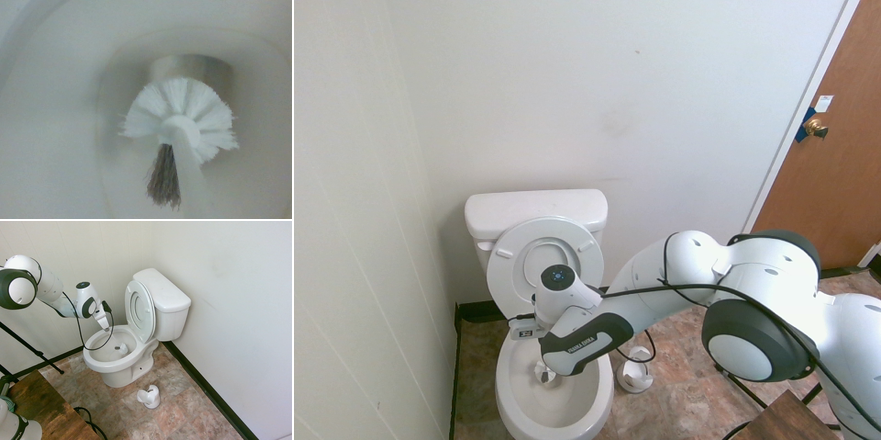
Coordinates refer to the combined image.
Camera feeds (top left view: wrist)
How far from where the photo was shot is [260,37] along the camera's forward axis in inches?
19.86

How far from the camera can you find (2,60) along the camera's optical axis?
0.32 m

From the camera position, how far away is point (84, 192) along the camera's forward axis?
0.46m

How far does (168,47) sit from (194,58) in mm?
38

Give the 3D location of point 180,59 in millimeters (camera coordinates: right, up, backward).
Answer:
(33, 47, -559)

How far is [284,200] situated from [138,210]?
11.3 cm

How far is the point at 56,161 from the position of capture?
430 mm

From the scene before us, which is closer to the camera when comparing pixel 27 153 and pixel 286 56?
pixel 27 153

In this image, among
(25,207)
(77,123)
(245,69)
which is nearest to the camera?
(25,207)

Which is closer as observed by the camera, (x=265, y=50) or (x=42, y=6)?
(x=42, y=6)

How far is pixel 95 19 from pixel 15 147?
0.355 ft

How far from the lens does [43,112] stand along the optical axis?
16.23 inches

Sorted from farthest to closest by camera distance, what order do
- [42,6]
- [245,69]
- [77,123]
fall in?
[245,69]
[77,123]
[42,6]

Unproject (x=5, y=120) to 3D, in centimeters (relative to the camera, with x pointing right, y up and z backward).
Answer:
(-8.7, -0.7, -36.1)

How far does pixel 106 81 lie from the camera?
1.588 feet

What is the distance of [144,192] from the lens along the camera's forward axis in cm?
48.5

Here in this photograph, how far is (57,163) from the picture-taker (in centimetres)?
43.2

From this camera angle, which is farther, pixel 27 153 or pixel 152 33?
pixel 152 33

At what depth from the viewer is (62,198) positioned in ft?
1.42

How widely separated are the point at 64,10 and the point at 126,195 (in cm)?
17.3

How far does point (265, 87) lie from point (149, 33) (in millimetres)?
119

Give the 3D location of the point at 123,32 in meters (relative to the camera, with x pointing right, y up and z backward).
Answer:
(-0.018, 0.061, -0.463)

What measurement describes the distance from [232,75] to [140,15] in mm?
140
